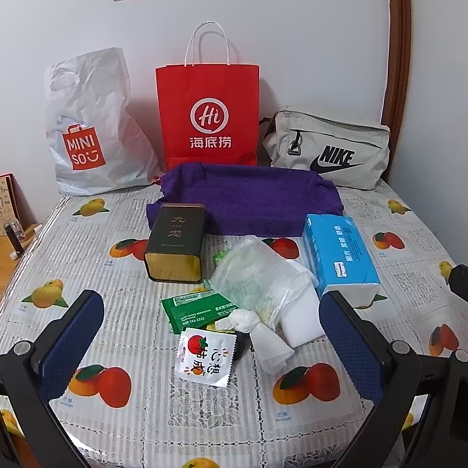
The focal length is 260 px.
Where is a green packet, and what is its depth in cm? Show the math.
Location: (197, 310)
Edge pixels: (167, 317), (233, 303)
Size in the image = sqrt((233 - 167)^2 + (317 - 303)^2) = 67 px
True size: about 8.2 cm
Depth = focal length * true size / size in the image = 260 * 8.2 / 67 = 31.8 cm
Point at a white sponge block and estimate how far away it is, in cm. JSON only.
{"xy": [302, 315], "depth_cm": 26.8}
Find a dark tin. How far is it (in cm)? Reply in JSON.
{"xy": [176, 243], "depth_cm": 35.3}
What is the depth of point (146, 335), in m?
0.300
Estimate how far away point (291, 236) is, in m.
0.452
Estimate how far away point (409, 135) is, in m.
0.615
